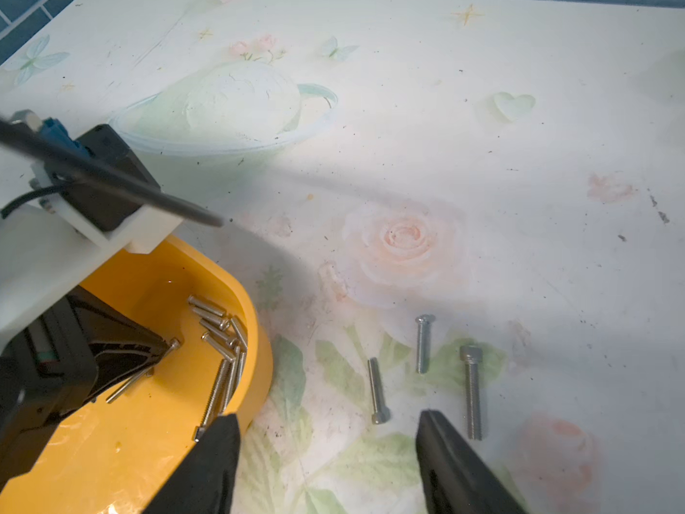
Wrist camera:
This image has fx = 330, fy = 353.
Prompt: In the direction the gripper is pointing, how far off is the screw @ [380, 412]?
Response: 0.073 m along the approach axis.

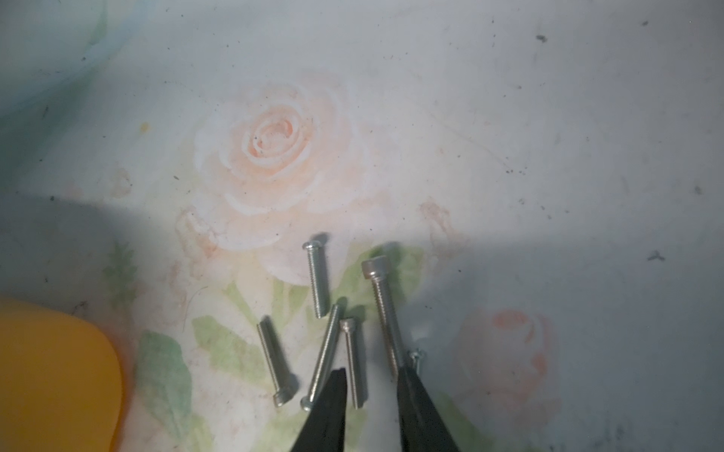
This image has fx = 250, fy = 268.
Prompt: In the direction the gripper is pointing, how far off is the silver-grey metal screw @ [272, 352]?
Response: 0.021 m along the approach axis.

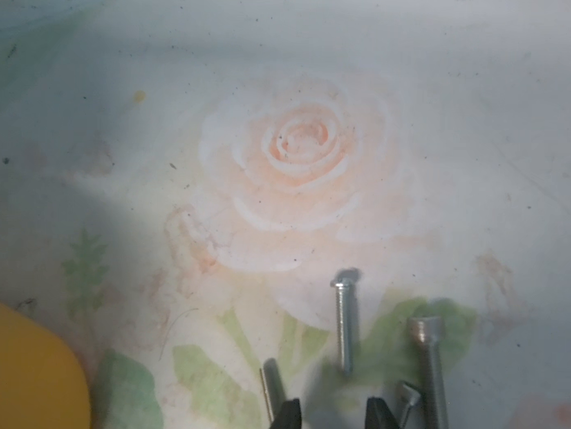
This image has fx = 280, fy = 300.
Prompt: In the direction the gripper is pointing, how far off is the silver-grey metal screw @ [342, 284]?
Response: 0.030 m along the approach axis.

